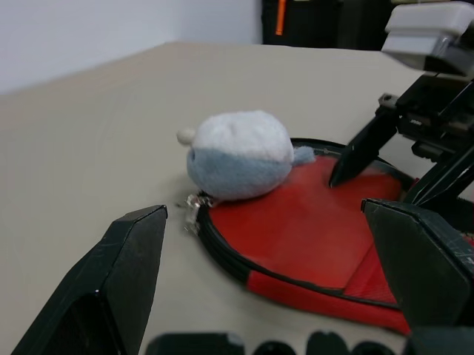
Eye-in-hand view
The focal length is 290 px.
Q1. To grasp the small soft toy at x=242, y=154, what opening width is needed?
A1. Best guess: 7.7 centimeters.

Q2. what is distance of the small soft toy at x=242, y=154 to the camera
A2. Around 19.6 centimeters.

